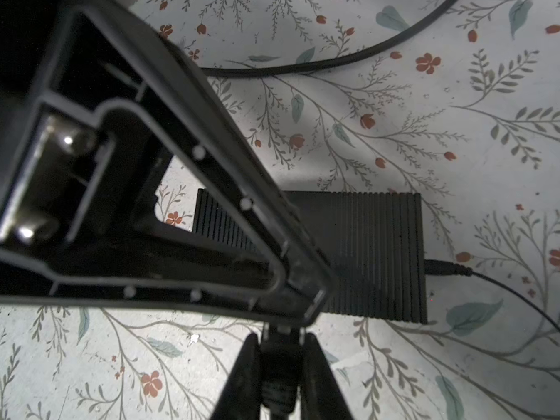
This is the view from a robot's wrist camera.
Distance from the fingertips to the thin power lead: 111 mm.
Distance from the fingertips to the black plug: 11 mm.
